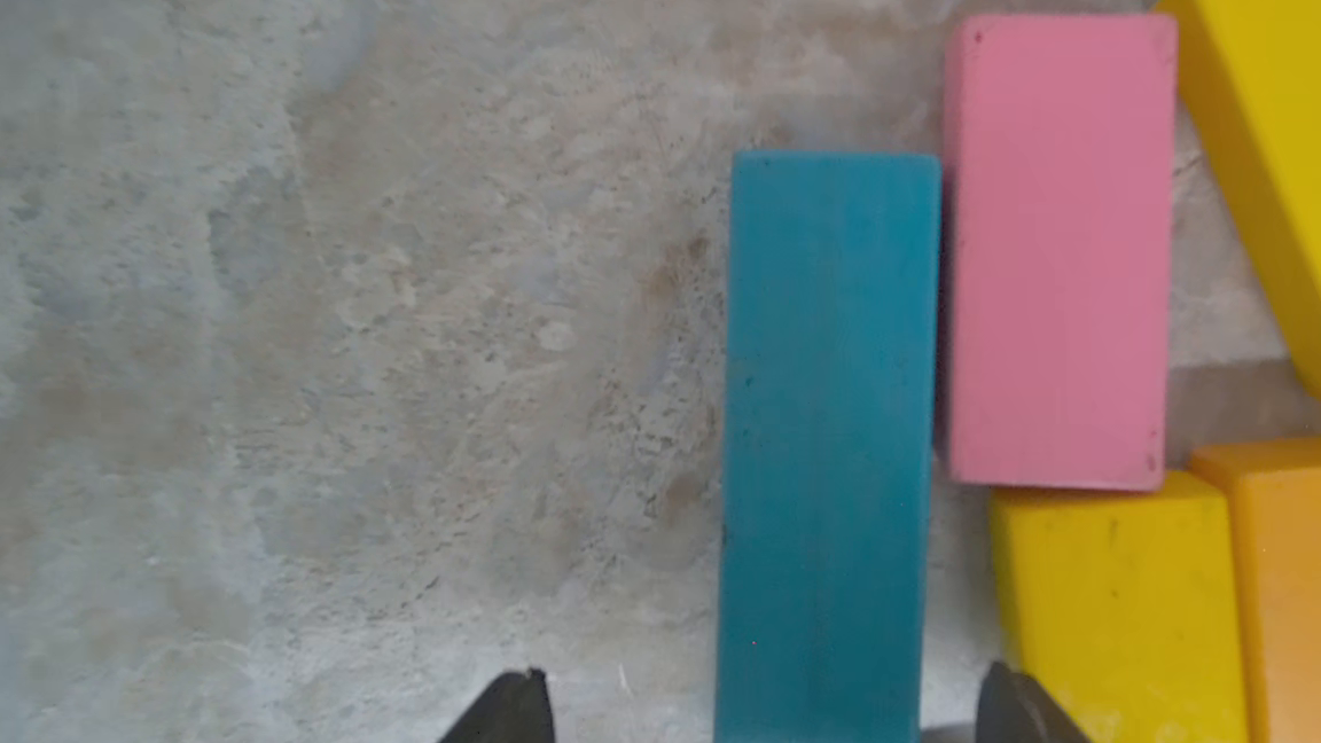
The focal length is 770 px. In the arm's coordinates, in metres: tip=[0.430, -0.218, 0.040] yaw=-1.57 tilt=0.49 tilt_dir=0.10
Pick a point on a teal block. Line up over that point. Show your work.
Teal block: at (825, 495)
Where the gripper would land: (772, 658)
Offset right in the picture ≈ 0.007 m
Offset up in the picture ≈ 0.021 m
Picture right, in the arm's axes = (cos(yaw), sin(yaw)) = (cos(-1.57), sin(-1.57)) = (0.001, -1.000)
Picture up, in the arm's axes = (-sin(yaw), cos(yaw)) = (1.000, 0.001)
Move = offset right × picture right + offset up × picture up = 0.007 × (0.001, -1.000) + 0.021 × (1.000, 0.001) = (0.021, -0.007) m
New position = tip + move = (0.430, -0.218) + (0.021, -0.007) = (0.451, -0.225) m
Distance to move = √(0.021² + (-0.007)²) = 0.022 m
Lined up before the move (within 0.02 m)? 0.022 ≥ 0.02, so no
